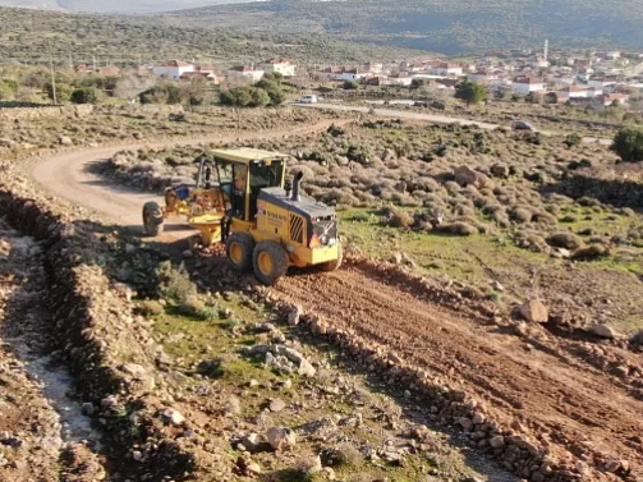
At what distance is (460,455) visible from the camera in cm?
1065

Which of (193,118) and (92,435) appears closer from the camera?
(92,435)

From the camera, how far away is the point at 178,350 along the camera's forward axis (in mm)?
13865

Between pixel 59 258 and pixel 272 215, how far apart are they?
5.53 meters

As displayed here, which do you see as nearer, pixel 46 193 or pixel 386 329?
pixel 386 329

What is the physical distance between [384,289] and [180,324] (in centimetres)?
489

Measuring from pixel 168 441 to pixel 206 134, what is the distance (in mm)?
38640

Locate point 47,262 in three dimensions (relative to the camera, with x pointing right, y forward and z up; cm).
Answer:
(-696, 1872, -55)

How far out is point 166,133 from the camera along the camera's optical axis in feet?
149

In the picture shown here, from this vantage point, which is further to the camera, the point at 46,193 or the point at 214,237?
the point at 46,193

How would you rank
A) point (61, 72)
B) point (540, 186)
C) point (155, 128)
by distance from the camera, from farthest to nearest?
point (61, 72) > point (155, 128) > point (540, 186)

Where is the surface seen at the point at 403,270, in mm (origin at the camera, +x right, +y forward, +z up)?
(2046, 18149, -734)

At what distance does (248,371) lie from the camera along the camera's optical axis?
506 inches

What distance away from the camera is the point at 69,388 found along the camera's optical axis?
12246 millimetres

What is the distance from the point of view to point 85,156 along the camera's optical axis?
35001 millimetres

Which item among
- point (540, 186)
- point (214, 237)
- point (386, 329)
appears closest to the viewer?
point (386, 329)

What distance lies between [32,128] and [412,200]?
23.9 m

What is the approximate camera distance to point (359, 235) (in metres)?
22.9

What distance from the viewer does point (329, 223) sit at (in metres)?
16.6

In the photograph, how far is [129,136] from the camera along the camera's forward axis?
1690 inches

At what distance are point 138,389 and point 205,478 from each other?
290 cm

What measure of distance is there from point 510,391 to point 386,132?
44801 mm

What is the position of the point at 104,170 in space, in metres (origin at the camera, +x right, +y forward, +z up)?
(-9.22, 31.11, 2.99)
